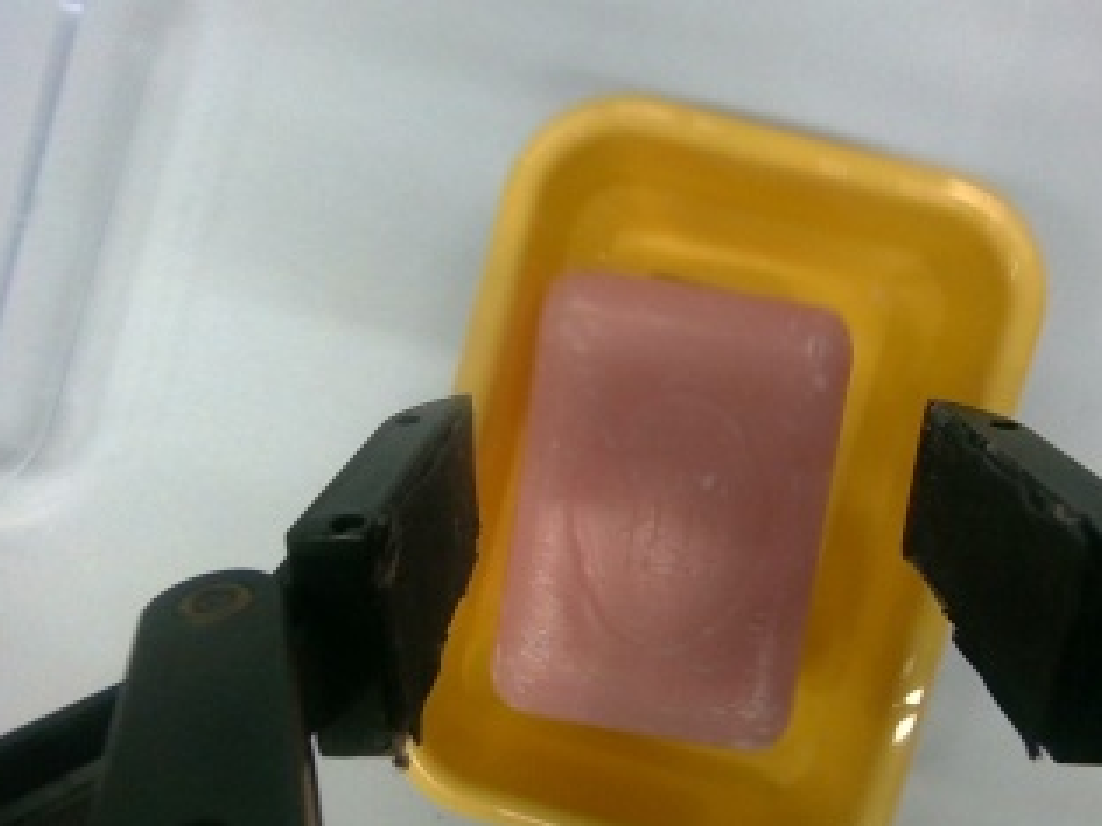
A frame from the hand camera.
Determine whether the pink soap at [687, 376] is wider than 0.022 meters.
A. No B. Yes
B
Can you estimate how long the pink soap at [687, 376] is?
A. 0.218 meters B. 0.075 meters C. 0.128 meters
B
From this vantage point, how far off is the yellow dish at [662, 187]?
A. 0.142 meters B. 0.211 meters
A
